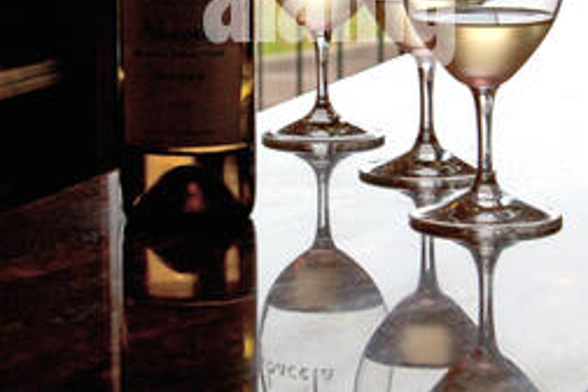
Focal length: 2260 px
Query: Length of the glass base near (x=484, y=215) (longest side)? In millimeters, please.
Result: 80 millimeters
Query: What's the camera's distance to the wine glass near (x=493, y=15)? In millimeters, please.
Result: 1195 millimeters
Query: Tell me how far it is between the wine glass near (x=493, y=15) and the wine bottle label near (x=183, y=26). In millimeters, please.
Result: 164 millimeters
